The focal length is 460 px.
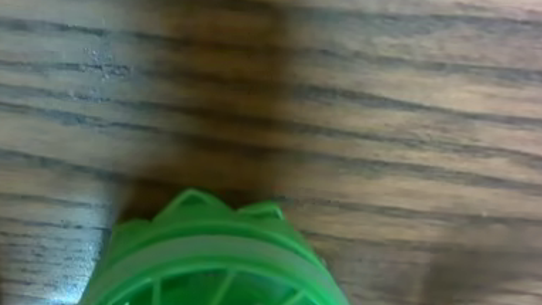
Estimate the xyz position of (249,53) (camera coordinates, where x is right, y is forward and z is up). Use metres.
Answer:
(-0.004, 0.085, 0.018)

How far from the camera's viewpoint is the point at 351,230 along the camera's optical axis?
0.329ft

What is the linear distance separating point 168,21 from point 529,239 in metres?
0.089

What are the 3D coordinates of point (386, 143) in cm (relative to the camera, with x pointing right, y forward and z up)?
(2.2, 9.5, 0.2)

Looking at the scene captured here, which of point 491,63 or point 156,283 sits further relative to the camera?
point 491,63

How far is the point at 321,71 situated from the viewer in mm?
88

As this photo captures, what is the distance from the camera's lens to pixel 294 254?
3.17 inches

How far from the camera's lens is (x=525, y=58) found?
94 mm

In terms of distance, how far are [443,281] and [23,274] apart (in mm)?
92

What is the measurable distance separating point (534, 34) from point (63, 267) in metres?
0.103

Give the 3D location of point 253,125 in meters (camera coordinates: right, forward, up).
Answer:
(-0.004, 0.089, 0.005)

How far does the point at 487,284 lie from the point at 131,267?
0.080 m

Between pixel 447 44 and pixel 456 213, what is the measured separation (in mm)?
35

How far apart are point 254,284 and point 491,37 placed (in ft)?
0.204

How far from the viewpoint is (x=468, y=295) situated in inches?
4.34

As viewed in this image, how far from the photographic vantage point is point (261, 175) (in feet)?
0.304

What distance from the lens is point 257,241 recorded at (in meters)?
0.080

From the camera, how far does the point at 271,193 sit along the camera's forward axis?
0.094 m

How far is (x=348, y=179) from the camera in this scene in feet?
0.316

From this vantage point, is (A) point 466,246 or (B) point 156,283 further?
(A) point 466,246
